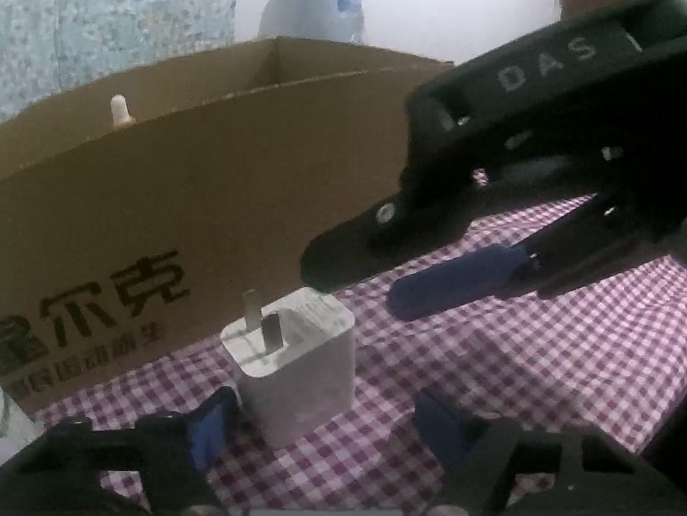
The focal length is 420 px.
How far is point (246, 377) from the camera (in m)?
0.131
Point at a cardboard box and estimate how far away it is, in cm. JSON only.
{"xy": [82, 250], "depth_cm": 14.2}
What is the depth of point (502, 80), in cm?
7.4
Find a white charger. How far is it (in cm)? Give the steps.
Pixel: (292, 351)
Edges: (235, 379), (354, 340)
Span in the image = sqrt((354 - 235)^2 + (379 - 340)^2) = 125 px
Actual span ≈ 4.2 cm
Distance from the camera = focal length * actual span / span in the image = 420 * 4.2 / 125 = 14.1 cm
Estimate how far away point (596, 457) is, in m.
0.074
